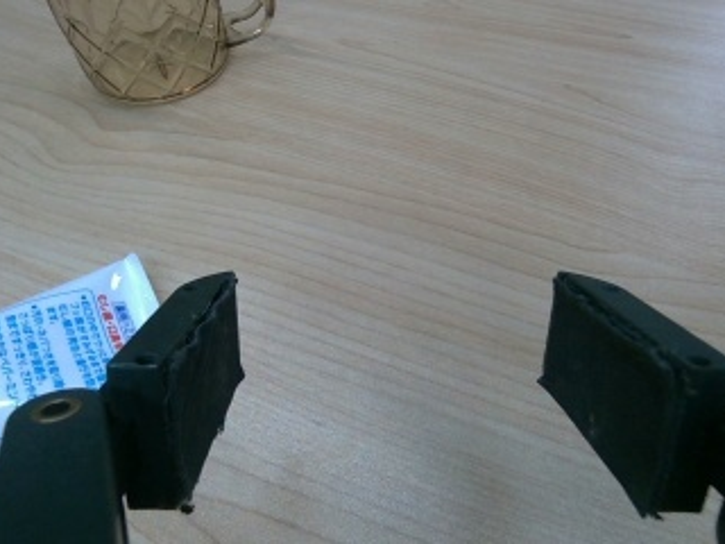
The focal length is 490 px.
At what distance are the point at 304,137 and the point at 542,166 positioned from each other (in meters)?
0.101

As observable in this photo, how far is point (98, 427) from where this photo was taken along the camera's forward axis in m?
0.061

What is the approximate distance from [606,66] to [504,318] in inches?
6.37

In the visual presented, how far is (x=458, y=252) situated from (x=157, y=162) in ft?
0.432

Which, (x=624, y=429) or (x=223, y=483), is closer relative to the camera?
(x=624, y=429)

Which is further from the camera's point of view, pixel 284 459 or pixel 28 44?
pixel 28 44

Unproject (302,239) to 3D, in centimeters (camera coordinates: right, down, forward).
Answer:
(-2.2, -1.2, 18.2)

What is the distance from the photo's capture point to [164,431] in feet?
0.219

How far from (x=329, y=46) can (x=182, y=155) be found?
0.340ft

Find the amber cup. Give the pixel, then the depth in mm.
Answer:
(155,44), 214 mm

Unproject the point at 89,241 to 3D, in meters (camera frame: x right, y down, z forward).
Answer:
(-0.103, -0.012, 0.182)

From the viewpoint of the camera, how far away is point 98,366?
0.449ft

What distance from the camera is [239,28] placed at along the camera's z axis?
263 millimetres

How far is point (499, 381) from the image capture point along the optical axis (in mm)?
149

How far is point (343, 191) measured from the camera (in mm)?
196

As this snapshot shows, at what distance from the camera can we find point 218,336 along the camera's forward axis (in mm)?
86

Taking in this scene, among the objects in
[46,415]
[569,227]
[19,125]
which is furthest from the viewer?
[19,125]

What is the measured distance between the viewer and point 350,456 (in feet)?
0.447
